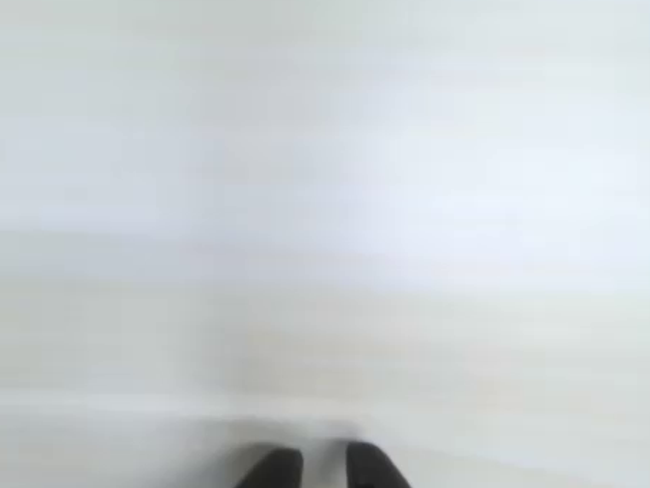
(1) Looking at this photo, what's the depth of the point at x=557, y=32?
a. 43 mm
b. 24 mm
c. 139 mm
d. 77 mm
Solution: c. 139 mm
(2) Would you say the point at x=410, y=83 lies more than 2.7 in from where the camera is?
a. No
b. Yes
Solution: b. Yes
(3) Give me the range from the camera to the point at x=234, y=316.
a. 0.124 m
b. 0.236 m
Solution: a. 0.124 m
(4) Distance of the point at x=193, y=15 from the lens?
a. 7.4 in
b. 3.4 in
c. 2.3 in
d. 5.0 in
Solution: d. 5.0 in
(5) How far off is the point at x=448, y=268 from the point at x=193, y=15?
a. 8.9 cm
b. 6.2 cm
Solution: a. 8.9 cm
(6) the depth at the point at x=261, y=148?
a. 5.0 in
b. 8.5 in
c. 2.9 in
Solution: a. 5.0 in
